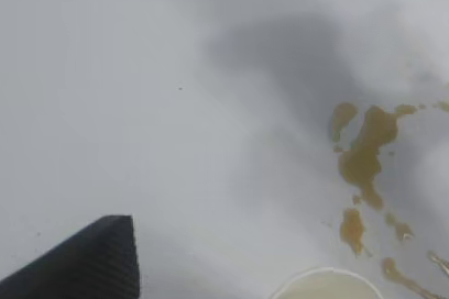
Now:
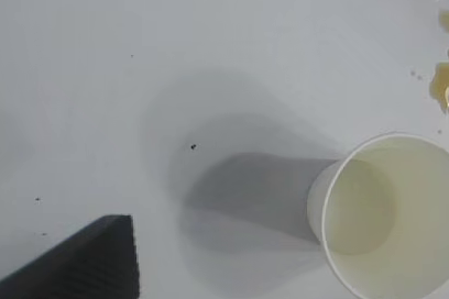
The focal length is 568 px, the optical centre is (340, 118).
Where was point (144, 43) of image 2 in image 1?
[54, 206]
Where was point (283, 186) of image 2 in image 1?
out of view
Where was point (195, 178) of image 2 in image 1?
out of view
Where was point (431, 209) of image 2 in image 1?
out of view
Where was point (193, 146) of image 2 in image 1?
out of view
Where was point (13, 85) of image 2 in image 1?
out of view
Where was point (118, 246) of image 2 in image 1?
on the gripper
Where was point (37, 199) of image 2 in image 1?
out of view
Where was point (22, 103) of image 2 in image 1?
out of view
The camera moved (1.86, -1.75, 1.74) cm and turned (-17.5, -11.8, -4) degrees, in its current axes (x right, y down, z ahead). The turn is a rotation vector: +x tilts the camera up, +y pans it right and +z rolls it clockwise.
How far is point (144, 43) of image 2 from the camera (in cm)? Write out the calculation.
Same point in image 1: (54, 206)
Lens distortion: small
Corrected for the turn = (54, 206) rotated by (17.5, 11.8, 4) degrees = (189, 16)
Disparity in x = 189 − 144 = 45 px
Pixels from centre = 189 − 340 = -151 px
Depth = (focal length × move right − pixels from centre × move ahead) / disparity = (568 × 1.86 − (-151) × 1.74) / 45 = (1056.48 − (-262.74)) / 45 = 1319.22 / 45 = 29.3 cm
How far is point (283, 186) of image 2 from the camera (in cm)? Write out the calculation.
Same point in image 1: out of view, so can't triangulate
Depth by eye ≈ 30.2 cm
